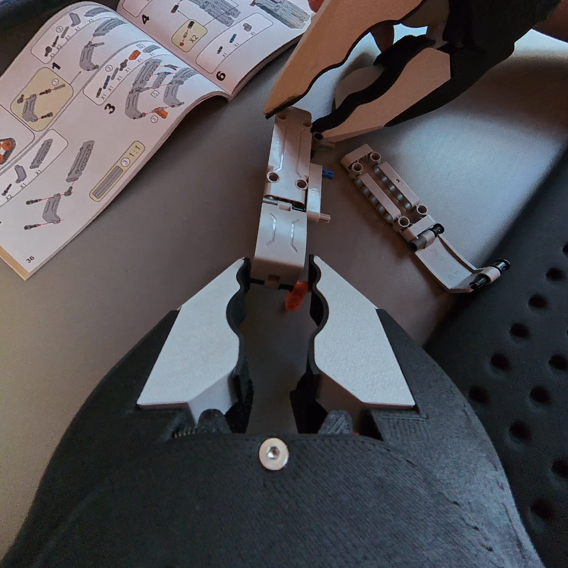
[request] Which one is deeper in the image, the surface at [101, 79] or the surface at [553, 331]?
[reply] Looks like the surface at [101, 79].
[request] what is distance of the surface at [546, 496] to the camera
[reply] That's 11.6 cm.
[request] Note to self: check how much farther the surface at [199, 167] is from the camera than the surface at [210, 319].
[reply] Just about 8.0 cm.
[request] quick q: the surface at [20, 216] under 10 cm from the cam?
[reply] No
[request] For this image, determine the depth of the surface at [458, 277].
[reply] I'd estimate 15.7 cm.
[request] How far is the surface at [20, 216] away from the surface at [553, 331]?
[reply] My estimate is 31.6 cm.
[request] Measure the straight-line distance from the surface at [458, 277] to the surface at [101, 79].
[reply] Roughly 26.6 cm in a straight line.
